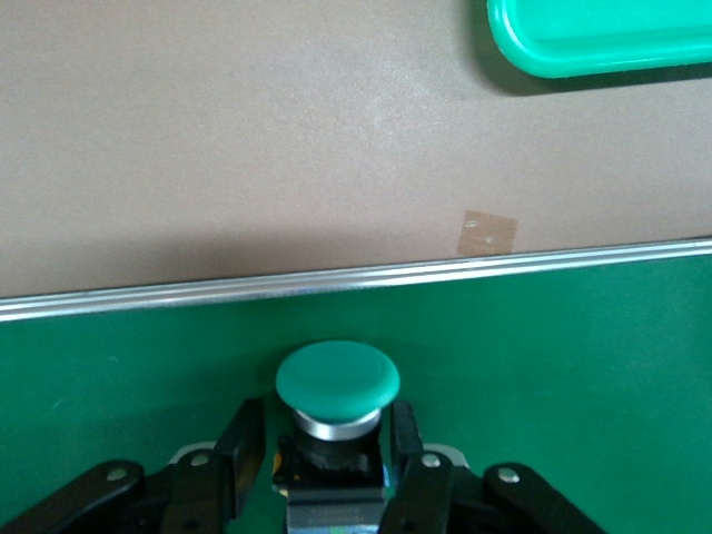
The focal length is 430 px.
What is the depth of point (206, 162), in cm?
20.4
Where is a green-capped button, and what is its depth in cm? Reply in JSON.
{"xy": [332, 381], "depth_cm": 13.7}
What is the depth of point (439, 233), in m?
0.222
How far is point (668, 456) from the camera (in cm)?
17.9
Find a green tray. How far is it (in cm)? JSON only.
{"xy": [550, 38], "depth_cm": 20.5}
